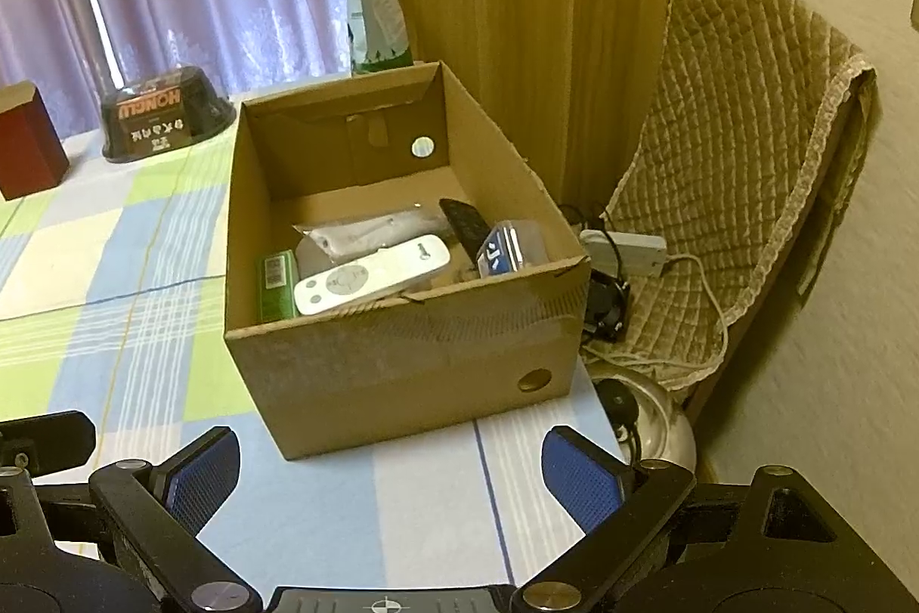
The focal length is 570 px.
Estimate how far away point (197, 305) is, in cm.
51.9
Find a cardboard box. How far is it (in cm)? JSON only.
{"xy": [388, 380], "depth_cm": 34.3}
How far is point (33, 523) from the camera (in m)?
0.064
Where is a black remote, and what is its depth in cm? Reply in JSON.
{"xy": [459, 218], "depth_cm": 51.0}
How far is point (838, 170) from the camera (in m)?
0.531
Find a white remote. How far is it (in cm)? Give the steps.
Location: (372, 274)
Opposite edges: (295, 302), (449, 252)
Size in pixels = √((449 − 295)² + (302 − 252)²) = 162 px
Real size ≈ 11.7 cm
Distance = focal length × real size / size in pixels = 570 × 11.7 / 162 = 41.2 cm
